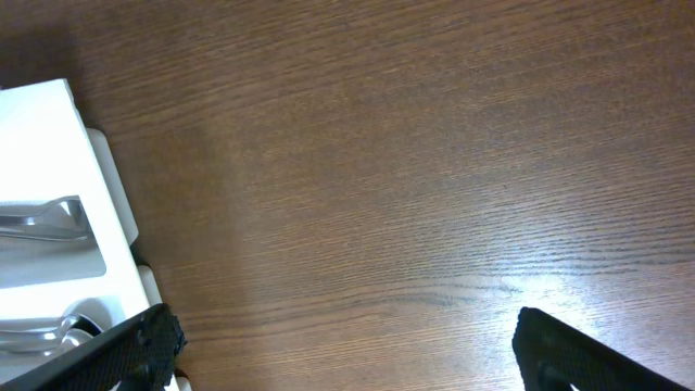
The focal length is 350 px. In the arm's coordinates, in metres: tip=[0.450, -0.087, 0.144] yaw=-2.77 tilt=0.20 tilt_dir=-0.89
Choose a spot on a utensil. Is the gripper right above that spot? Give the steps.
Utensil: pixel (54, 222)
Spot straight below the gripper: (359, 192)
Offset right in the picture ≈ -0.225 m
Offset up in the picture ≈ -0.026 m
Picture right, in the arm's axes = (cos(yaw), sin(yaw)) = (cos(-2.77), sin(-2.77)) = (-0.932, -0.363)
Picture up, in the arm's axes = (-sin(yaw), cos(yaw)) = (0.363, -0.932)
Move = offset right · picture right + offset up · picture up = -0.225 · (-0.932, -0.363) + (-0.026) · (0.363, -0.932) = (0.200, 0.106) m
Goal = tip + move = (0.450, -0.087) + (0.200, 0.106) = (0.650, 0.019) m
Distance to move = √(0.200² + 0.106²) = 0.226 m
Lined up (within 0.02 m)? 0.226 ≥ 0.02, so no
